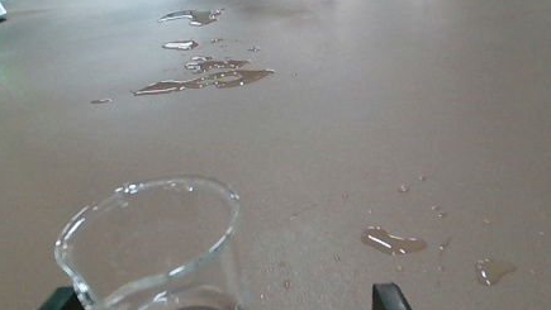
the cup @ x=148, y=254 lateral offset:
Left: 2.5 centimeters.
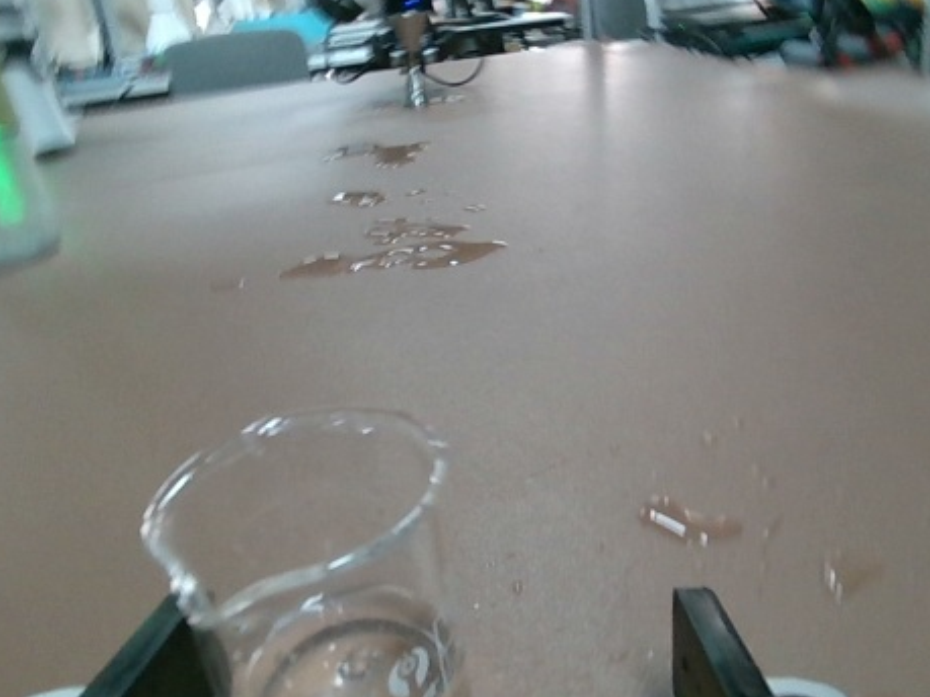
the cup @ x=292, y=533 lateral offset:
Left: 2.3 centimeters.
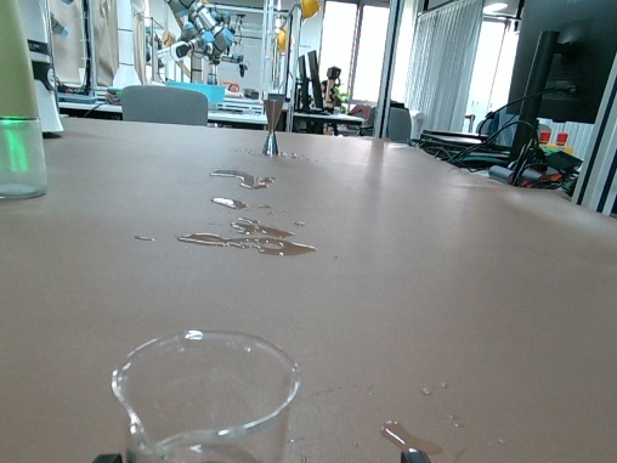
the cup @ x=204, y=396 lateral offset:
Left: 1.7 centimeters.
